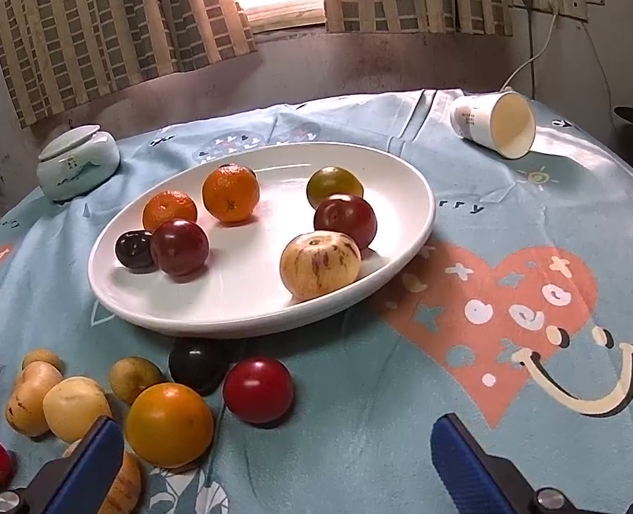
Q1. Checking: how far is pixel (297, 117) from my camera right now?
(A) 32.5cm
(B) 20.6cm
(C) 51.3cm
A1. (C)

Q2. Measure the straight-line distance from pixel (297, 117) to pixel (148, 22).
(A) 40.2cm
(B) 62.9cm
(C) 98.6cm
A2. (B)

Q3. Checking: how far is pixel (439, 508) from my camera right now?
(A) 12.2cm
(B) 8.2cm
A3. (A)

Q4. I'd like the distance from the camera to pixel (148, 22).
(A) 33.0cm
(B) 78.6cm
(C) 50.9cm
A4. (B)

